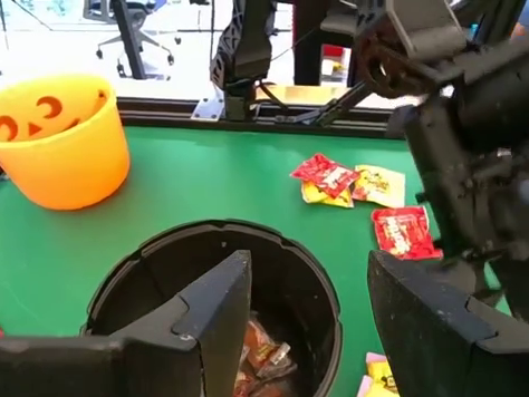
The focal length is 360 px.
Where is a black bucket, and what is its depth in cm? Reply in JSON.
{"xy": [295, 299], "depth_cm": 32.3}
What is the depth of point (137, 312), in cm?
30.5
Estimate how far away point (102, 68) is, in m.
2.69
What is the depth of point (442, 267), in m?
0.24
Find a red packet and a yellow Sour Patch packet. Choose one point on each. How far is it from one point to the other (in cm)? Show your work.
Red packet: pixel (401, 224), depth ≈ 46.3 cm
Yellow Sour Patch packet: pixel (378, 189), depth ≈ 50.8 cm
Gap across the image ≈ 5.0 cm
Depth gap = 50.8 − 46.3 = 4.5 cm
Distance = √(gap across the image² + depth gap²) = √(5.0² + 4.5²) = 6.7 cm
